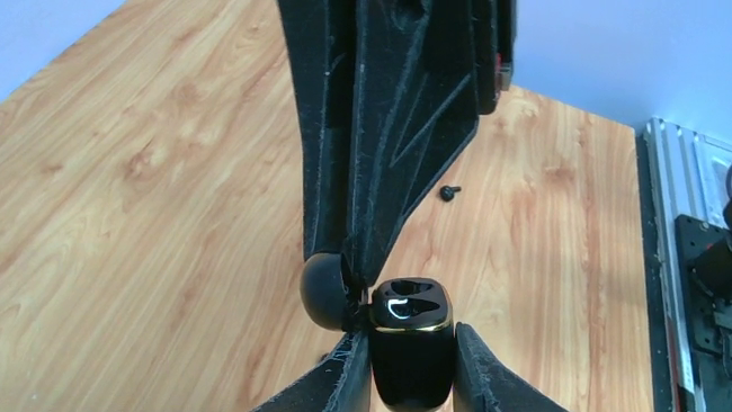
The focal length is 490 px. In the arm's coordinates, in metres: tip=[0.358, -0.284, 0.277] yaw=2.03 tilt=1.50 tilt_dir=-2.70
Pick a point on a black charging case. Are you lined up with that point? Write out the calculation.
Black charging case: at (411, 377)
Spot straight below the gripper: (414, 331)
Gap right in the picture ≈ -0.002 m
Gap up in the picture ≈ -0.020 m
Picture right, in the arm's axes = (cos(yaw), sin(yaw)) = (cos(2.03), sin(2.03)) = (-0.443, 0.896)
Picture up, in the arm's axes = (-sin(yaw), cos(yaw)) = (-0.896, -0.443)
Move = gap right × picture right + gap up × picture up = -0.002 × (-0.443, 0.896) + (-0.020) × (-0.896, -0.443) = (0.019, 0.007) m
New position = tip + move = (0.358, -0.284) + (0.019, 0.007) = (0.377, -0.277) m
Distance to move = √(0.019² + 0.007²) = 0.02025 m
Lined up (within 0.02 m)? 0.02025 ≥ 0.02, so no
